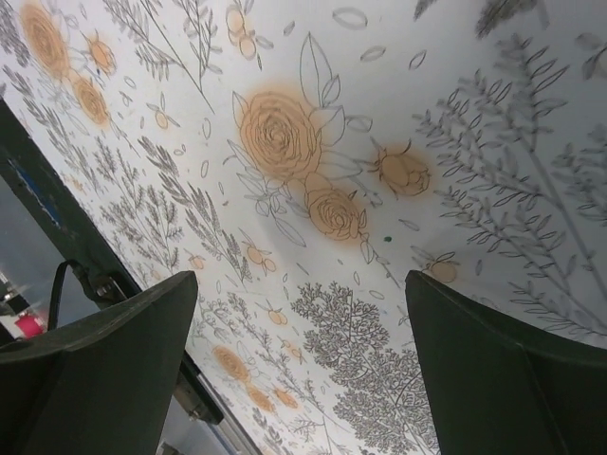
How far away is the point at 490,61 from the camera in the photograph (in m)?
0.105

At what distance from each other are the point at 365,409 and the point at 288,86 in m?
0.197

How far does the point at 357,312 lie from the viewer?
0.193m

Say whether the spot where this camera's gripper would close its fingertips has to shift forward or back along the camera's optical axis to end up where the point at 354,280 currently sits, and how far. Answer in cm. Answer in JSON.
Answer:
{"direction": "forward", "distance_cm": 3.3}

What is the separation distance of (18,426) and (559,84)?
0.142 m

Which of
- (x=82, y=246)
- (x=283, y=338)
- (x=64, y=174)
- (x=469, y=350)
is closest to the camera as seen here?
(x=469, y=350)

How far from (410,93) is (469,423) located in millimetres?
99

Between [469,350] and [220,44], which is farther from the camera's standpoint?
[220,44]

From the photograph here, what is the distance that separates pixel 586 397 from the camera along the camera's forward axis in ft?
0.179

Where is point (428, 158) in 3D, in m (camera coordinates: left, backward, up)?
(-0.044, -0.130, 0.026)

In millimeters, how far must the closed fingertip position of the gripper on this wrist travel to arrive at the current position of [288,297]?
72

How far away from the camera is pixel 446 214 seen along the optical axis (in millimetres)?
137

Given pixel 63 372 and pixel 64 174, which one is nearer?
pixel 63 372

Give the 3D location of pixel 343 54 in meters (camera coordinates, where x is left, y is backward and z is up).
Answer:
(-0.014, -0.128, 0.061)

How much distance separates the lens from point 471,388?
0.091 m

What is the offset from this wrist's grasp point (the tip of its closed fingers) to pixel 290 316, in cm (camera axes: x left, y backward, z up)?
(0.7, -7.8, -3.2)

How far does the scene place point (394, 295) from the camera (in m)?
0.173

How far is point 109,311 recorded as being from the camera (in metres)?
0.100

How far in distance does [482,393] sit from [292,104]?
0.389 ft

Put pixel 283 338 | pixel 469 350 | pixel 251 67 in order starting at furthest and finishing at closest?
pixel 283 338 → pixel 251 67 → pixel 469 350

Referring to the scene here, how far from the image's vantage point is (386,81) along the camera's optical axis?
0.125m

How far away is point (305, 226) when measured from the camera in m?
0.181

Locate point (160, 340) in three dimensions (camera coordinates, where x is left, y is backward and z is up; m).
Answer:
(0.043, -0.112, -0.033)

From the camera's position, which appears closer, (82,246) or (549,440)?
(549,440)

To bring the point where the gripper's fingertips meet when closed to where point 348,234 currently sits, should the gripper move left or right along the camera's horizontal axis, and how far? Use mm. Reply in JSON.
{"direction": "right", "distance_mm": 22}

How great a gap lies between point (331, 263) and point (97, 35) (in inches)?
6.65

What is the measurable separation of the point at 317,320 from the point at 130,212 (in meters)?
0.160
